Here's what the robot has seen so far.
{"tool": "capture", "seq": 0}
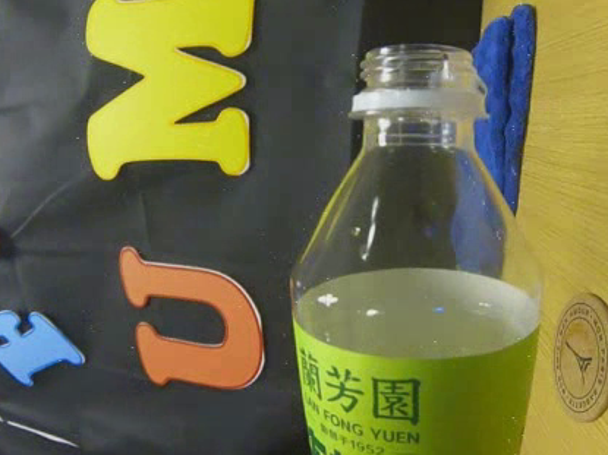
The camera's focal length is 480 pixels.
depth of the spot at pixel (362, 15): 59.1 centimetres
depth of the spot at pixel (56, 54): 69.2 centimetres
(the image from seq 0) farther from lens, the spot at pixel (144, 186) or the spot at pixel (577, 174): the spot at pixel (144, 186)
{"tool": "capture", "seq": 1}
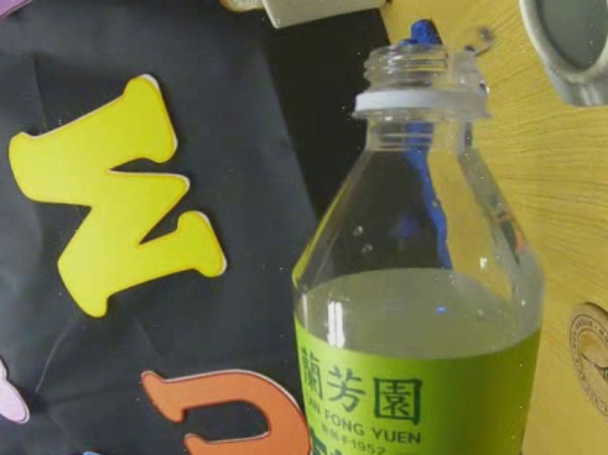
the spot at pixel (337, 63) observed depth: 61.8 centimetres
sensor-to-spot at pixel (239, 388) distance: 73.2 centimetres
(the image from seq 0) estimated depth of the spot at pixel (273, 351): 76.0 centimetres
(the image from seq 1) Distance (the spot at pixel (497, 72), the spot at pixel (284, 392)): 62.5 centimetres
